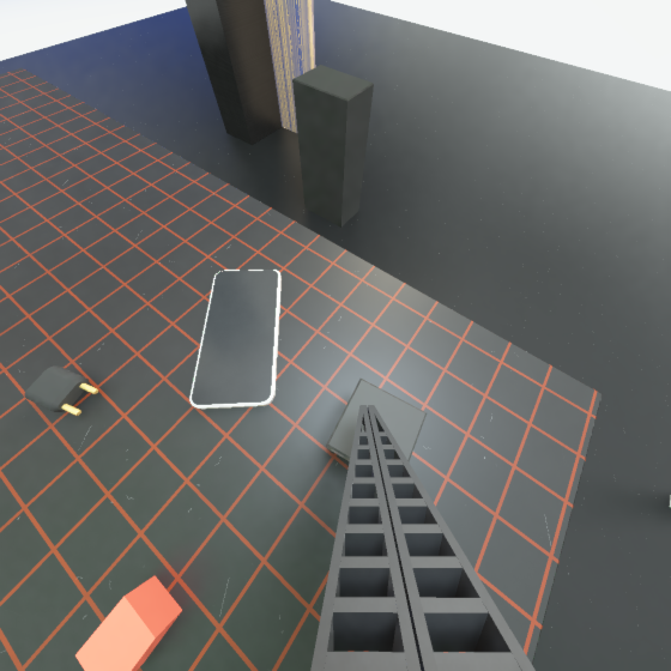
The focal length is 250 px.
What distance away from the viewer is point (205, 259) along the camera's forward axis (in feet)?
0.96

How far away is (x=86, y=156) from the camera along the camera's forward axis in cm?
37.6

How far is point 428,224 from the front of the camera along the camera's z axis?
5.089ft

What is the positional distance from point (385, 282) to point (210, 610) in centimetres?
30.2

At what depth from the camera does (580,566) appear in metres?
0.84

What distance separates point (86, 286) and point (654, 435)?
5.968 ft

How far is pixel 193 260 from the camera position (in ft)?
0.96

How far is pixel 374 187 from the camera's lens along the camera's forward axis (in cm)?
169.9

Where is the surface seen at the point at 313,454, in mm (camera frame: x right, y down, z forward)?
(-18, 98, 205)

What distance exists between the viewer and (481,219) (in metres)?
1.58

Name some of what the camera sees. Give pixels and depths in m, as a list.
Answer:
- cube [392,412]: 0.171 m
- phone [239,342]: 0.239 m
- block [131,629]: 0.139 m
- plug [59,390]: 0.208 m

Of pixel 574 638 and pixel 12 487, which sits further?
pixel 574 638

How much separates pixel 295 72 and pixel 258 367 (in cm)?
225.1

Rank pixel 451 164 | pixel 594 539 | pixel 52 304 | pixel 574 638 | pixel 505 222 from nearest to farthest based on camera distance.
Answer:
1. pixel 52 304
2. pixel 574 638
3. pixel 594 539
4. pixel 505 222
5. pixel 451 164

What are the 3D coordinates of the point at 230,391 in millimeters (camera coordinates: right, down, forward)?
(-91, 49, 218)

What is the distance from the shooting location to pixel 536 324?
1.25 metres

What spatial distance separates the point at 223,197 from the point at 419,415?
14.34 inches

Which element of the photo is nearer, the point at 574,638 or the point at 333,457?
the point at 333,457
